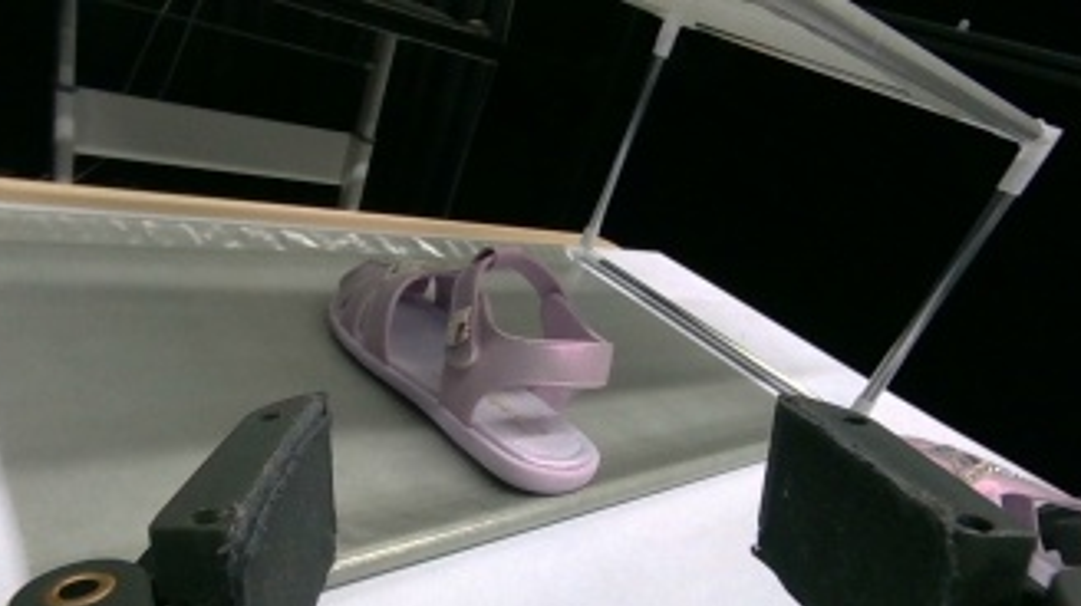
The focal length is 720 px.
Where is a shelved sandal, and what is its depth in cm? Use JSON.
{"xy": [489, 380], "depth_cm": 27.8}
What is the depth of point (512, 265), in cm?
31.4
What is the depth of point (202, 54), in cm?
184.4
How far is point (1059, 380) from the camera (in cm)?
114.2
